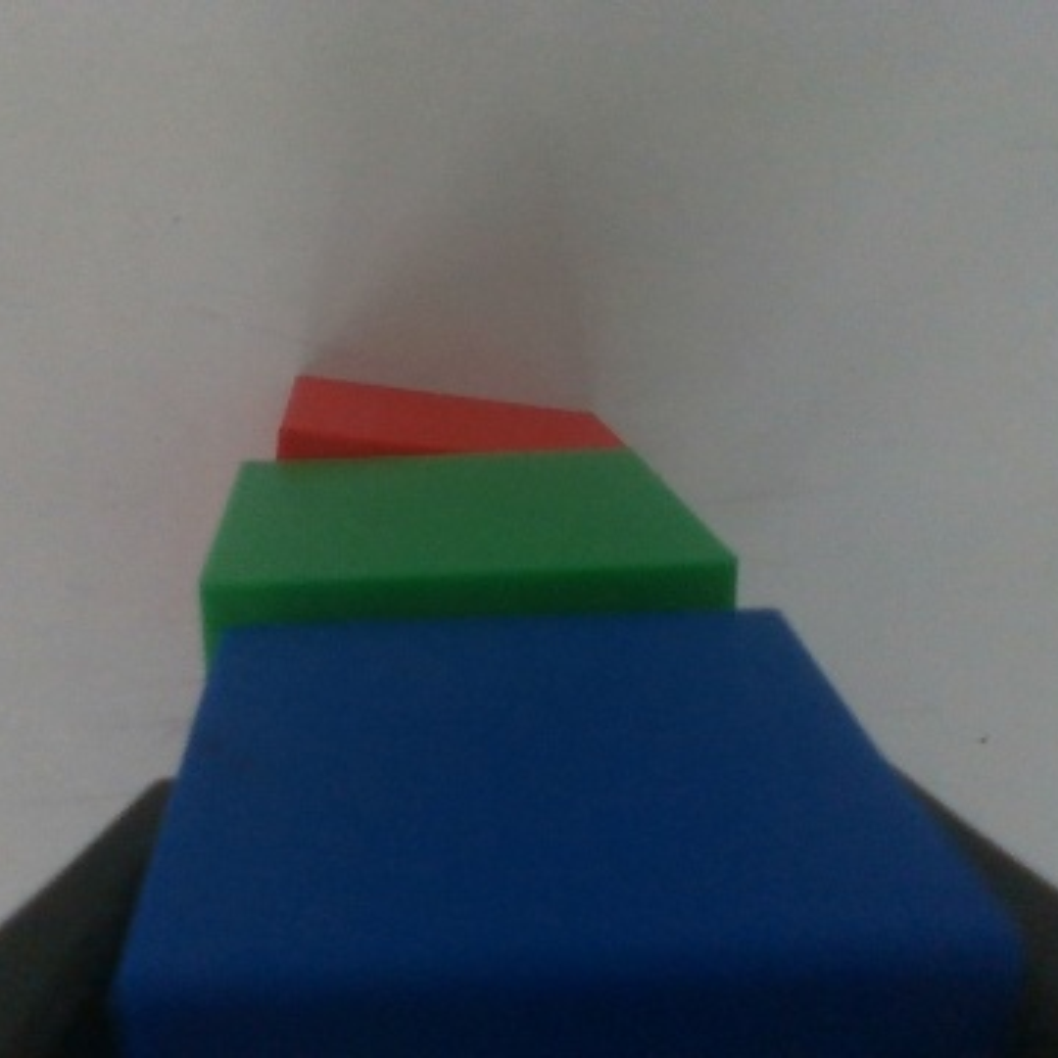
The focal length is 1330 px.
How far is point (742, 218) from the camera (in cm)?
22.1
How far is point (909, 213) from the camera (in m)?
0.223
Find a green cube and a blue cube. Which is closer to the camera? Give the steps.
Green cube: pixel (536, 530), depth ≈ 16.9 cm
Blue cube: pixel (551, 836), depth ≈ 10.3 cm
Comparison: 10.3 < 16.9
Closer to the camera: blue cube
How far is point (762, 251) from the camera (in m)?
0.222
